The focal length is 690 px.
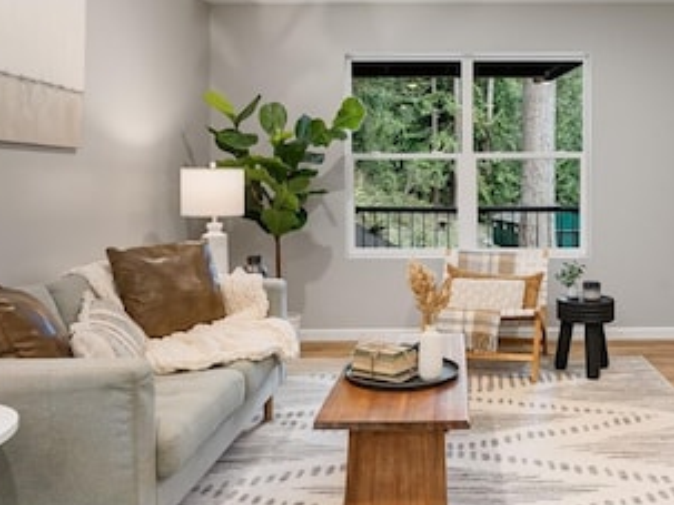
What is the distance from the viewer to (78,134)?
3489mm

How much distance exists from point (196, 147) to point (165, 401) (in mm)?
2833

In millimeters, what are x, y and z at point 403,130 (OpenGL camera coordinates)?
(515, 927, -5128)

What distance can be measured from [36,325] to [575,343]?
3579mm

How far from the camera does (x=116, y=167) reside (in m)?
3.94

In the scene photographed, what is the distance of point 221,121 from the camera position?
524 cm

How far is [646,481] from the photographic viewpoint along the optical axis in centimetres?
259

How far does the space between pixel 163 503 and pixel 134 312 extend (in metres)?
1.15

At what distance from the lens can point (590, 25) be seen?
4.68 meters

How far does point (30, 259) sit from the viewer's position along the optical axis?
3.21 m

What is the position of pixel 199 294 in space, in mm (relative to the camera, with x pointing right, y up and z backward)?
(-606, -182, -3377)

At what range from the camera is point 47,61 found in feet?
10.4

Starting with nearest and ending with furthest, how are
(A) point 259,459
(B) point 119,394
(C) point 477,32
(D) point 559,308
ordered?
(B) point 119,394
(A) point 259,459
(D) point 559,308
(C) point 477,32

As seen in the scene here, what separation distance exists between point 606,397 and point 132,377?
2576mm

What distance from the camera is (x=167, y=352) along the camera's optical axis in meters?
2.92

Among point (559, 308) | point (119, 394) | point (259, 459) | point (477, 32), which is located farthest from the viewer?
point (477, 32)

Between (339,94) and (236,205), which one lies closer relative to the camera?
(236,205)

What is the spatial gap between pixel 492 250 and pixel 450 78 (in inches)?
54.0

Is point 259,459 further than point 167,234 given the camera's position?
No

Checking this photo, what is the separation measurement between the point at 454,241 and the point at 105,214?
2.45 metres

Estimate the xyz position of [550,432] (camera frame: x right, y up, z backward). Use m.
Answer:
(1.00, -0.83, -3.15)

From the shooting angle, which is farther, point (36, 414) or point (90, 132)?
point (90, 132)

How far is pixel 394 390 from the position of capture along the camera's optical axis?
262cm
